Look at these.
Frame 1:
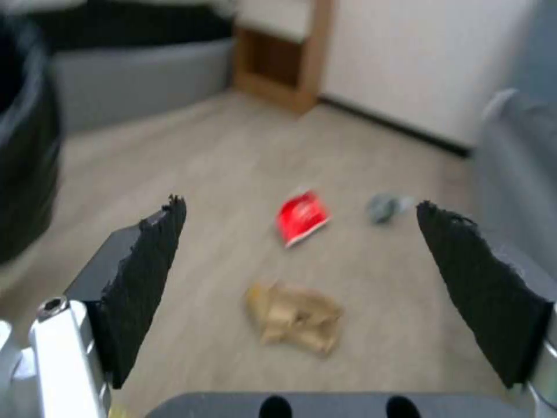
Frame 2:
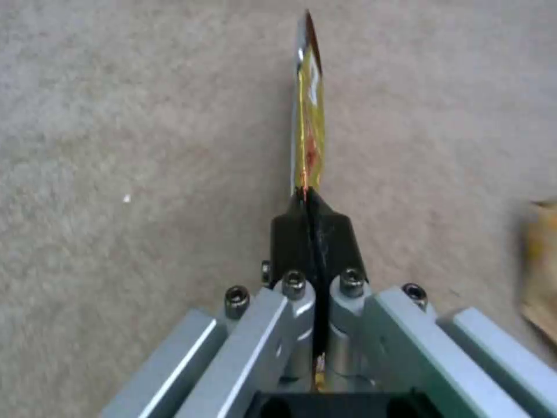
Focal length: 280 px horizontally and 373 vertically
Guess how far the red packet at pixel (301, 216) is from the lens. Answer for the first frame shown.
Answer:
around 30.1in
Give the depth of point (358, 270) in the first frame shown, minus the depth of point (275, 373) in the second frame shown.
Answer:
25.8in
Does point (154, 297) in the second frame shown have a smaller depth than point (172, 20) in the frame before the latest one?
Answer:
yep
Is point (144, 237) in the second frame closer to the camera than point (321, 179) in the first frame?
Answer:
yep
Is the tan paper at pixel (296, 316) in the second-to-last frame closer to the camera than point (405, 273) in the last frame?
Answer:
nope
